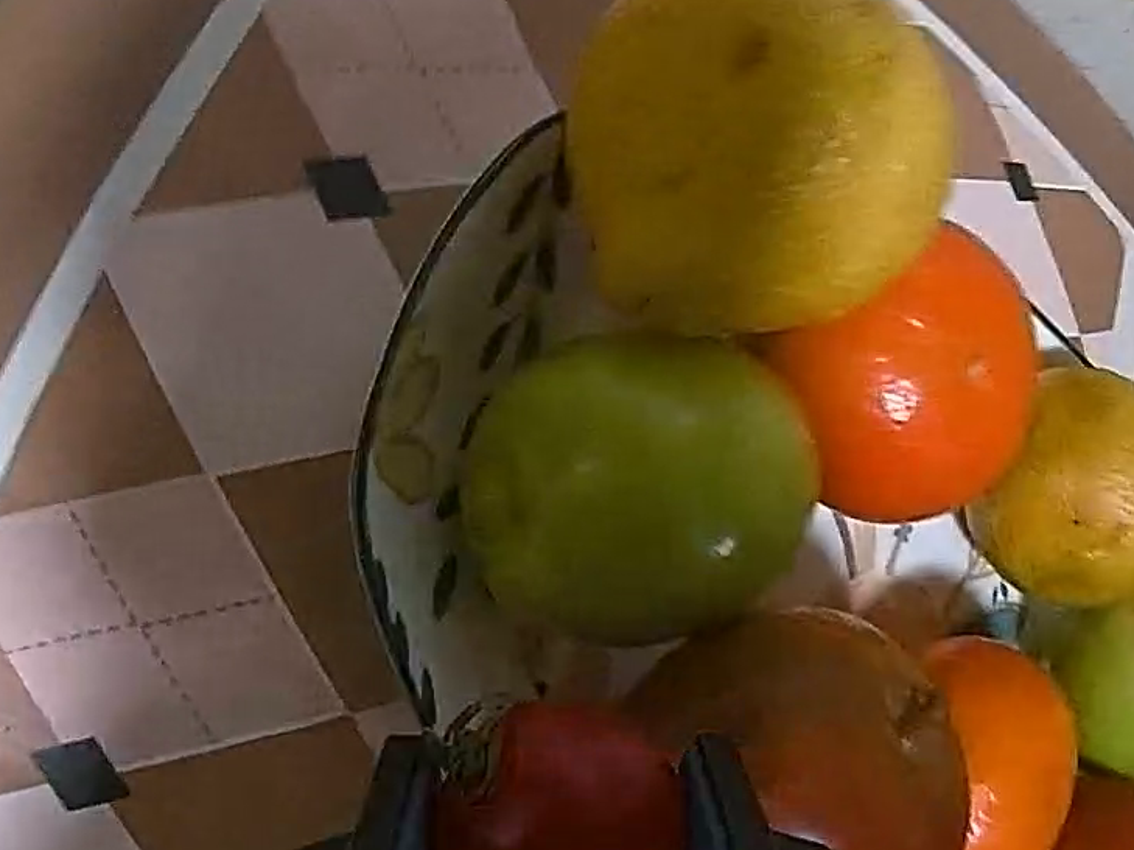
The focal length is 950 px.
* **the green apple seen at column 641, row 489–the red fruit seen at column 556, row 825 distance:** 5 centimetres.
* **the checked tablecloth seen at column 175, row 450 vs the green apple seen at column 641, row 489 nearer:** The green apple.
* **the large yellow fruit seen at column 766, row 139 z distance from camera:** 12 centimetres.
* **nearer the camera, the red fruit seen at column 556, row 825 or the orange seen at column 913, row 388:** The red fruit.
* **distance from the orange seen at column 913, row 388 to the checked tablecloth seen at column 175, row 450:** 13 centimetres.
